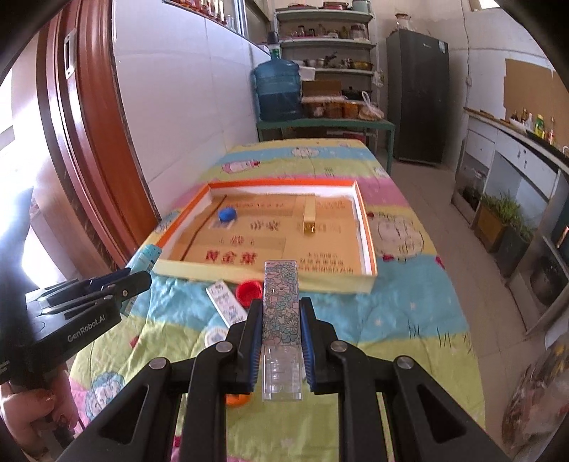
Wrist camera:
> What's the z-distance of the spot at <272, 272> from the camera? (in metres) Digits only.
0.128
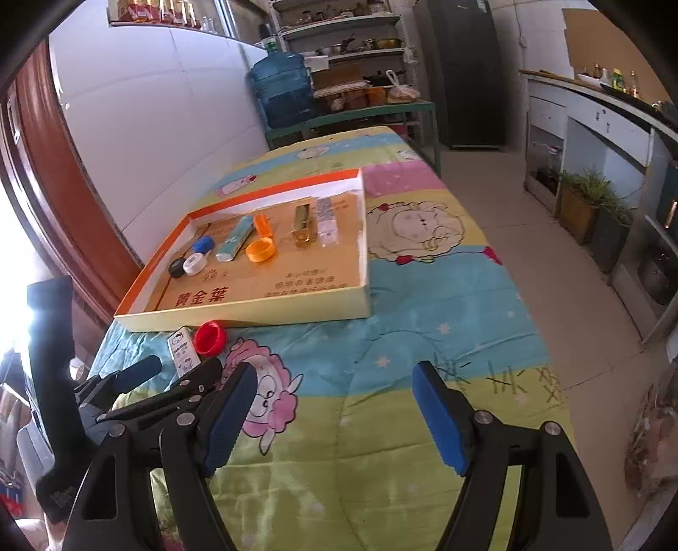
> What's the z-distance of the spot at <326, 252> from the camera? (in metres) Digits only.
0.256
